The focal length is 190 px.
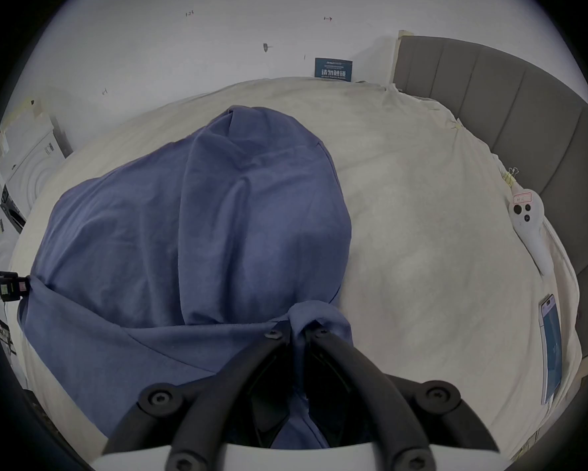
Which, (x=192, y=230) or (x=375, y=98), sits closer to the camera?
(x=192, y=230)

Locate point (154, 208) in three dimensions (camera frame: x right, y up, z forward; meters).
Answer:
(-0.146, 0.028, 0.161)

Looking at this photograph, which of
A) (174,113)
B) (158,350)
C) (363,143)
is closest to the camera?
(158,350)

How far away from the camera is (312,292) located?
4.76 inches

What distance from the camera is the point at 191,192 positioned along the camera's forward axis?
149 millimetres

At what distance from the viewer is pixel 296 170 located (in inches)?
6.90

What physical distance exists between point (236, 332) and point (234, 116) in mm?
231

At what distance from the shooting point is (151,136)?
1.020 ft

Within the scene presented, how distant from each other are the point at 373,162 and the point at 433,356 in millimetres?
200

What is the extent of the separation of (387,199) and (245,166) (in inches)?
5.77

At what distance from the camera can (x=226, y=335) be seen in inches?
4.01

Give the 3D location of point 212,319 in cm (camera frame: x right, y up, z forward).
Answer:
(-5.3, -5.4, 10.8)

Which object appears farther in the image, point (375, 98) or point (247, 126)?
point (375, 98)

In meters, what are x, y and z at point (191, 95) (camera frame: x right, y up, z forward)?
(-0.522, 0.705, 0.688)

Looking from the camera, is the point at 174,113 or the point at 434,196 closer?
the point at 434,196

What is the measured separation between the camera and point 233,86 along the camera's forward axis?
610 millimetres

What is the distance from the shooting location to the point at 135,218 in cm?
15.6

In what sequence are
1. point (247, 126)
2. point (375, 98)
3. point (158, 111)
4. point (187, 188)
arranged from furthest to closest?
point (158, 111) > point (375, 98) > point (247, 126) > point (187, 188)

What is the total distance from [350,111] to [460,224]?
0.285 metres

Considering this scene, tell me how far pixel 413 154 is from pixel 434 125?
0.211m

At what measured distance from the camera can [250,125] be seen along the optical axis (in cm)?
19.9

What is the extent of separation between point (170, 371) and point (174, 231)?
11.6 cm

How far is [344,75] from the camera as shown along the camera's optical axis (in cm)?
66.9
